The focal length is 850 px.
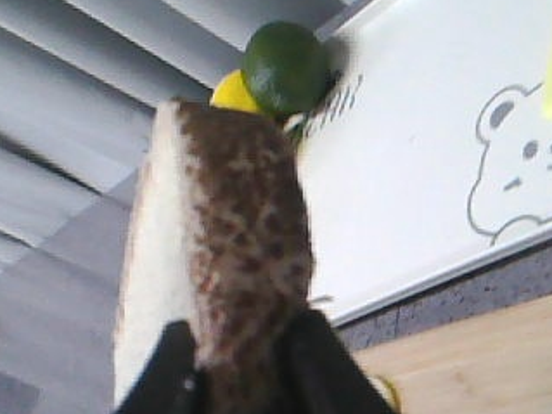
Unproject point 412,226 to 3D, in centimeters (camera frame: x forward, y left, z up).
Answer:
(45.8, -7.2, -1.0)

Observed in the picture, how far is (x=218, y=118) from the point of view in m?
0.12

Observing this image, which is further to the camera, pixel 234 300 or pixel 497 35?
pixel 497 35

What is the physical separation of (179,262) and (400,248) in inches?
14.04

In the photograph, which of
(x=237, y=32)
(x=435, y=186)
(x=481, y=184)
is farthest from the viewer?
(x=237, y=32)

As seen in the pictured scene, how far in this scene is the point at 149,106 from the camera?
34.90 inches

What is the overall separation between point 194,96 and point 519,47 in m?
0.47

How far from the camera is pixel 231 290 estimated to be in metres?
0.10

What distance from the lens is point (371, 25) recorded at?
616 mm

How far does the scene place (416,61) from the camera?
1.768ft

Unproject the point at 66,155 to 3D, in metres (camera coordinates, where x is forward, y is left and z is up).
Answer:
(0.976, 0.243, 0.060)

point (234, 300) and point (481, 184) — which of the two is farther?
point (481, 184)

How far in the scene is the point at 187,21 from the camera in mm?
792

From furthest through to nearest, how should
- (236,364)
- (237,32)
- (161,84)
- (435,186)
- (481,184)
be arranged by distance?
(161,84) > (237,32) > (435,186) > (481,184) > (236,364)

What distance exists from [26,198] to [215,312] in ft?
3.26

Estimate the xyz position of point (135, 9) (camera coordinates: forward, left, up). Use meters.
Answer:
(0.775, 0.130, 0.183)

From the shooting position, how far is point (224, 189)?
10.7 centimetres

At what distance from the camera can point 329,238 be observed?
0.52 metres

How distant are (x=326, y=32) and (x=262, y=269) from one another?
0.59 meters

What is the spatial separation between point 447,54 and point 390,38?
0.08 meters

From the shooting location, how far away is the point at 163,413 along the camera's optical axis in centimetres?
8.8

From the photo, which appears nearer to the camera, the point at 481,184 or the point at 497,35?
the point at 481,184

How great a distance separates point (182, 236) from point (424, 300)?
0.34 metres
